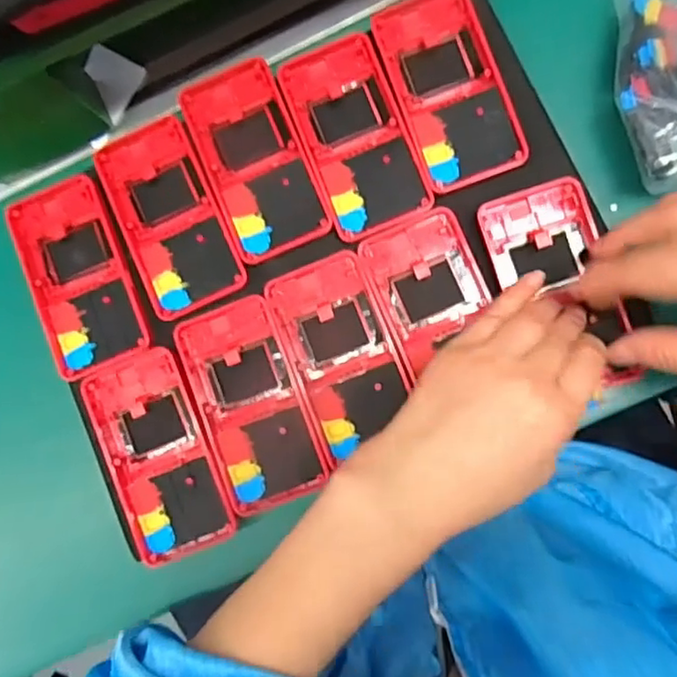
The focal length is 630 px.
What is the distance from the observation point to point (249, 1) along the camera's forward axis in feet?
1.465

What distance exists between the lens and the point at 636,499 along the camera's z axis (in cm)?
46.0

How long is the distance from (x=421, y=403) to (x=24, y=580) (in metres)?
1.138

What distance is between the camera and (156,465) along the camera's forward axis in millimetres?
400

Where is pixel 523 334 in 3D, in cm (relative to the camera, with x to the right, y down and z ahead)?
(9.3, -0.3, 31.8)

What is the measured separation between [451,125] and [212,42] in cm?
19.3

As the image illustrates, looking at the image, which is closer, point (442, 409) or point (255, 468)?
point (442, 409)

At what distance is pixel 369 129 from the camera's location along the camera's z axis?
0.396 metres

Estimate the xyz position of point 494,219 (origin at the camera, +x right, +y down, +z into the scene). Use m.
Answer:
(0.093, -0.072, 0.374)

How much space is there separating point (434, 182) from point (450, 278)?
60mm

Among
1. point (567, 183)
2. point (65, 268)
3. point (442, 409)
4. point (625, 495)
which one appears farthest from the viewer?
point (625, 495)

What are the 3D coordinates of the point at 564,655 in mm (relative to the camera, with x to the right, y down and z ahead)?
(98, 136, 281)

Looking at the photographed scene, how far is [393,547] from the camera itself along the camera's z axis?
29.6cm

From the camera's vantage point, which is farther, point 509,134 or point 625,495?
point 625,495

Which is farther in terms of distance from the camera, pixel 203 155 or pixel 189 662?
pixel 203 155

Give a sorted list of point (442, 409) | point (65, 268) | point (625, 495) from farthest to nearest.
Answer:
1. point (625, 495)
2. point (65, 268)
3. point (442, 409)

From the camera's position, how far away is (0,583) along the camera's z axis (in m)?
1.152

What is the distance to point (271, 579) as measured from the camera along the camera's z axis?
0.317 m

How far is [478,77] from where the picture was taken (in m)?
0.388

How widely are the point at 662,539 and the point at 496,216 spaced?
0.247 meters

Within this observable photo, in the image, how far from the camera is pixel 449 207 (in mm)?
374

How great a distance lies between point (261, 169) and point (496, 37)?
17.0 centimetres

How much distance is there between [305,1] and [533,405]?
13.49 inches
